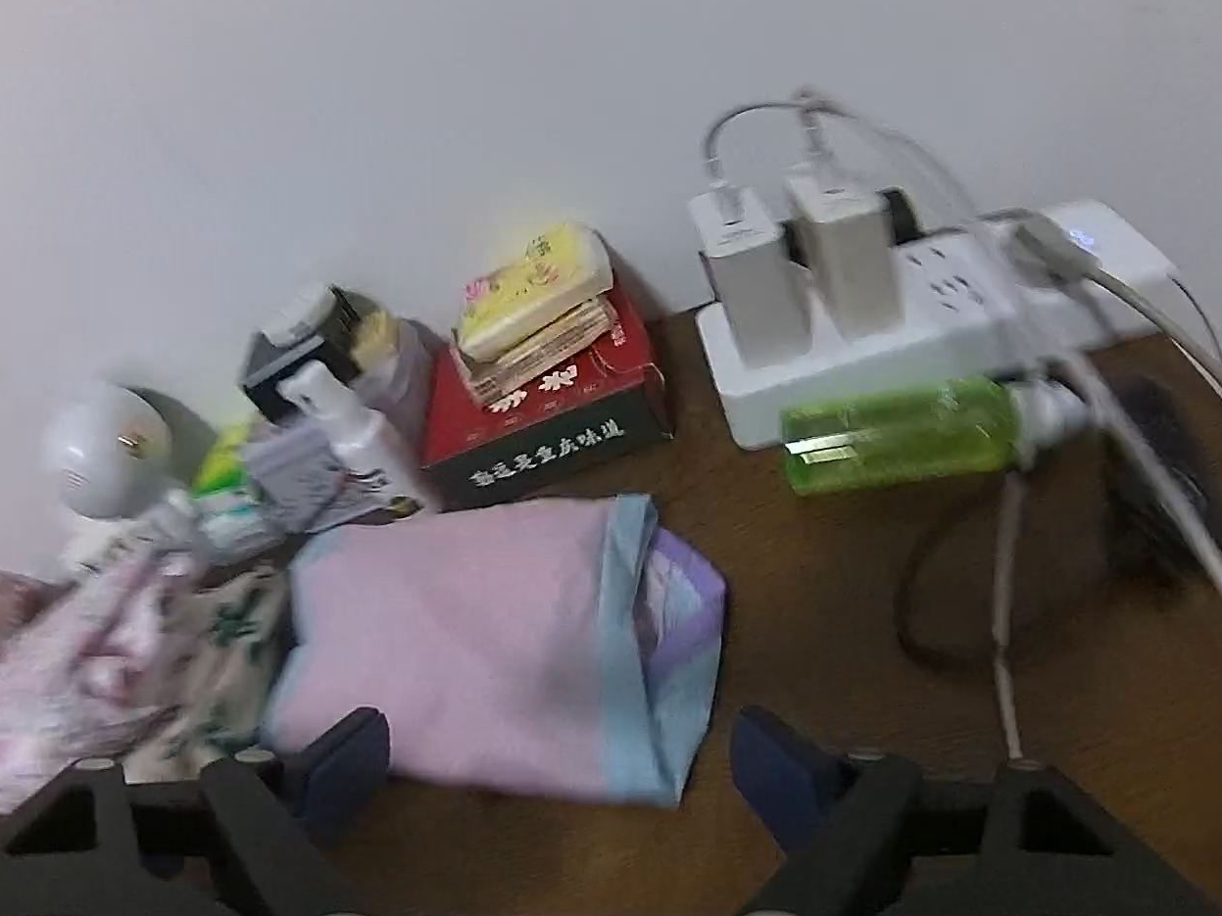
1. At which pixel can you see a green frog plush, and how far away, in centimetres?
I can't spot any green frog plush.
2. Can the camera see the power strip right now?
yes
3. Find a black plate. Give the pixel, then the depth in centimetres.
I can't spot any black plate.
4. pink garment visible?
yes
